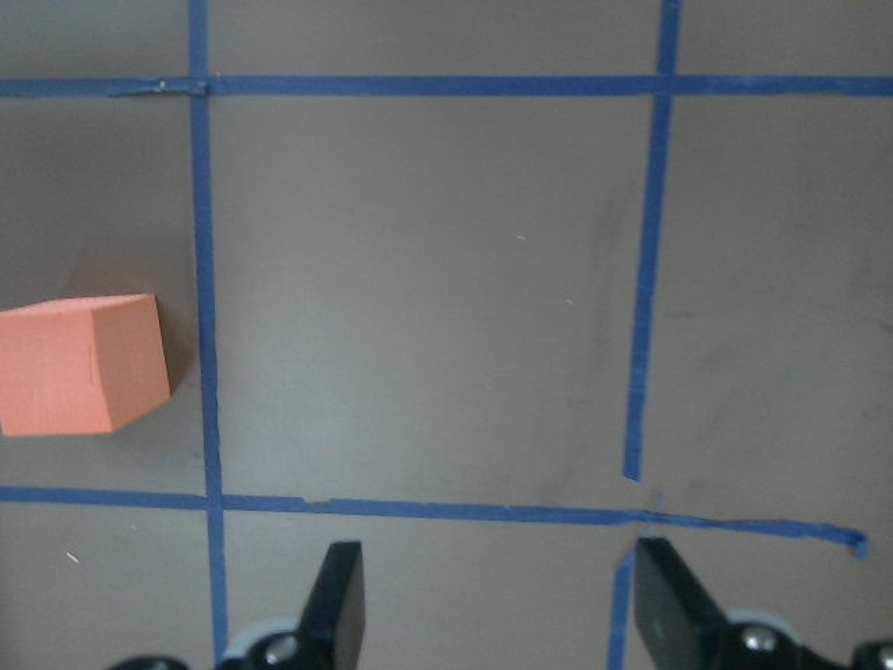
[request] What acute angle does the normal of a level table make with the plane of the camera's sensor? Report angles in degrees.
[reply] 79
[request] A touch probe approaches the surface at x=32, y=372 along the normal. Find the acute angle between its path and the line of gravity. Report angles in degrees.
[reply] 2
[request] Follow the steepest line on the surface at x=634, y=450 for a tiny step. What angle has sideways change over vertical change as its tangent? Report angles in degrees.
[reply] 90
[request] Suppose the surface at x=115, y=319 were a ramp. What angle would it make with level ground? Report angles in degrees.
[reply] 87
